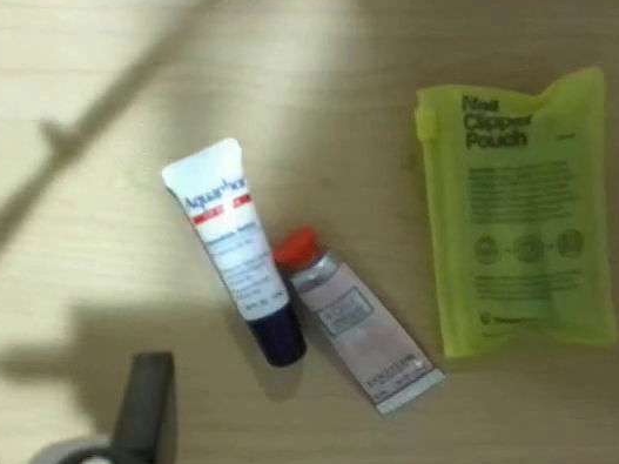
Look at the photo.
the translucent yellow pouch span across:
2.3 inches
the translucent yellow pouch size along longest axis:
3.2 inches
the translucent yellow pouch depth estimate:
11.2 inches
